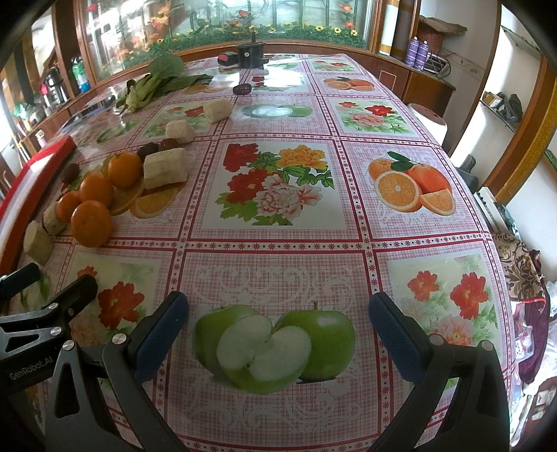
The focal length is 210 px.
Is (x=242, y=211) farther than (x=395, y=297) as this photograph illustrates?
Yes

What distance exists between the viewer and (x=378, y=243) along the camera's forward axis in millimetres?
131

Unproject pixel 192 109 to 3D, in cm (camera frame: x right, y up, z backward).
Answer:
(-11.6, 16.9, -24.4)

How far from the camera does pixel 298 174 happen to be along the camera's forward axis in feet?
0.55

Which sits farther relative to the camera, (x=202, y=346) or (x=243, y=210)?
(x=243, y=210)

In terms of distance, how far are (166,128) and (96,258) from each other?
13.9 cm

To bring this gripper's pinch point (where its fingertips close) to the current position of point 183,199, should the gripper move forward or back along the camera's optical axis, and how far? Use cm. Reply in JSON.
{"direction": "forward", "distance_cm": 2.5}

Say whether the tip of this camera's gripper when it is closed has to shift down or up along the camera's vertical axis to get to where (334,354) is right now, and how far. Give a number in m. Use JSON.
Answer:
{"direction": "down", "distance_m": 0.027}

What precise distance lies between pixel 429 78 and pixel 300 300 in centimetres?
147.7

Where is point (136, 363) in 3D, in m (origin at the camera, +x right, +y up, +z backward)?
(-0.050, -0.047, -0.053)

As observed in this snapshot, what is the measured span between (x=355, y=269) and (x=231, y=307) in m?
0.08

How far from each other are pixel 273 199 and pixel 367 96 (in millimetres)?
255

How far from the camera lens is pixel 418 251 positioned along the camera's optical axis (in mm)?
124

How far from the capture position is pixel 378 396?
0.257 ft

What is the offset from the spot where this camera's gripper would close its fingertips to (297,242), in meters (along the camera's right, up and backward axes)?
(0.012, 0.030, -0.004)

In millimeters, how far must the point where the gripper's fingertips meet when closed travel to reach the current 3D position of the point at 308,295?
22

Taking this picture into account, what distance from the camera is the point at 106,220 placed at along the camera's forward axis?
122 millimetres

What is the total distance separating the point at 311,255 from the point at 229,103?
0.632 feet

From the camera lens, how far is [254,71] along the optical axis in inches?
13.67

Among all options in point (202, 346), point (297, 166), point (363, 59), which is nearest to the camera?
point (202, 346)

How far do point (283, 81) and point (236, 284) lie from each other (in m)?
0.34

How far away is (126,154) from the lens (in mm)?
147

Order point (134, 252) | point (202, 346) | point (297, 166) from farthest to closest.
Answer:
1. point (297, 166)
2. point (134, 252)
3. point (202, 346)

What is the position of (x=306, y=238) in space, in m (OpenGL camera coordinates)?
(0.019, -0.004, -0.135)

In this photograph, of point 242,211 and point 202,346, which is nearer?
point 202,346

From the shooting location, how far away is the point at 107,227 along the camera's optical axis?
4.83 inches

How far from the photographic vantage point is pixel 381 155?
18.0 centimetres
